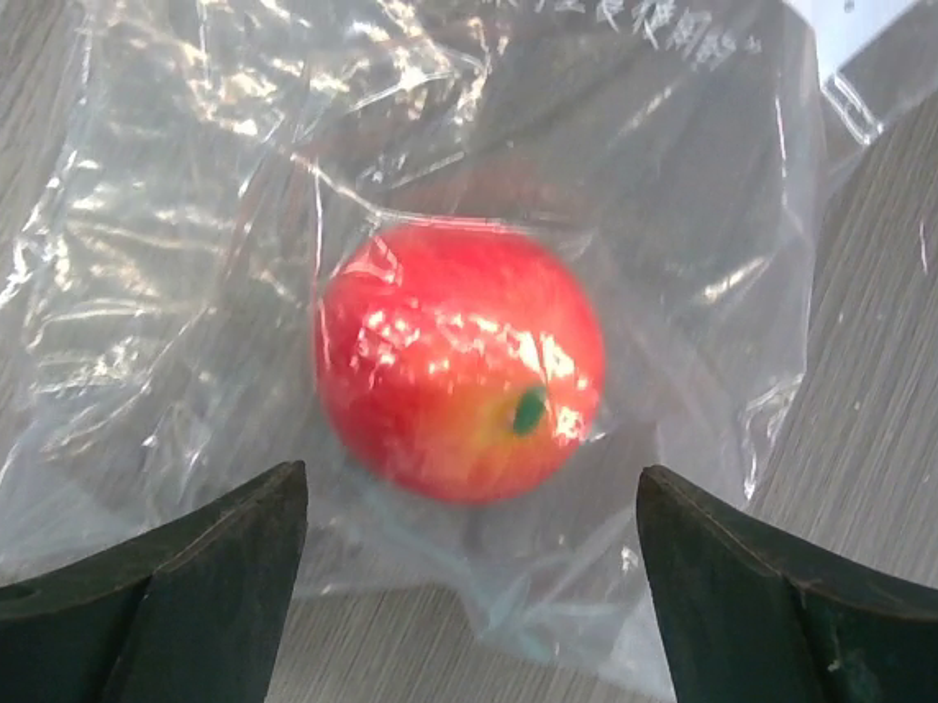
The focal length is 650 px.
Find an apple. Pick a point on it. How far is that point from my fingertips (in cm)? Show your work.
Where the fingertips would meet: at (468, 477), depth ~ 14.9 cm
Apple: at (459, 343), depth ~ 15.9 cm
Ahead = object depth - fingertip depth = 15.9 - 14.9 = 1.0 cm
Right of the fingertips ~ -0.2 cm
Down from the fingertips ~ -3.2 cm
Distance = sqrt(ahead**2 + right**2 + down**2) = sqrt(1.0**2 + (-0.2)**2 + (-3.2)**2) = 3.4 cm
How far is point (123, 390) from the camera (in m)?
0.190
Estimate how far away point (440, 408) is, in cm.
16.0
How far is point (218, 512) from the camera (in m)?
0.111
